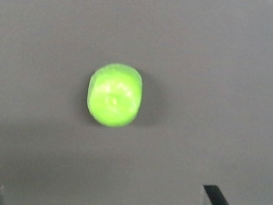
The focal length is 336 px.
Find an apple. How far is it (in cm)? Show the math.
Pixel: (116, 95)
Edges: (87, 95), (142, 95)
Apparent size = 142 - 87 = 55 px
Actual size ≈ 6.5 cm
Depth = focal length × actual size / apparent size = 336 × 6.5 / 55 = 39.7 cm
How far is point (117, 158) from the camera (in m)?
0.465
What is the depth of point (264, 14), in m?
0.420
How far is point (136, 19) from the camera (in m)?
0.426
